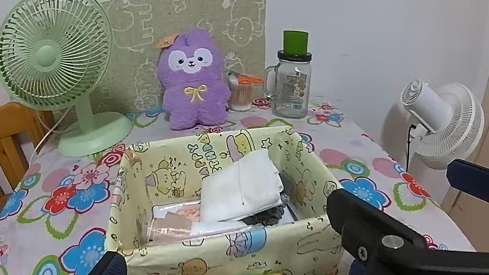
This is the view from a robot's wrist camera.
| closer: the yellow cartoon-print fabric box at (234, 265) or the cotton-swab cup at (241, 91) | yellow cartoon-print fabric box |
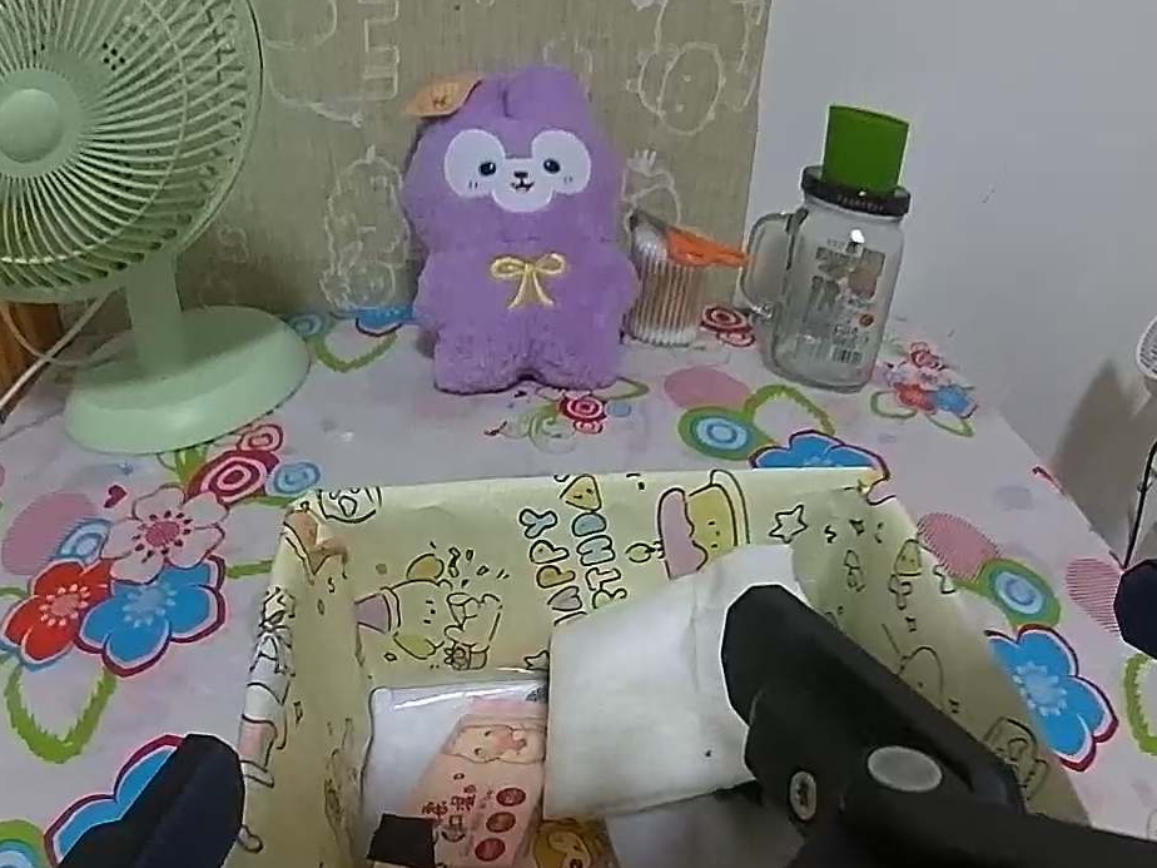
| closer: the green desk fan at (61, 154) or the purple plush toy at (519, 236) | green desk fan |
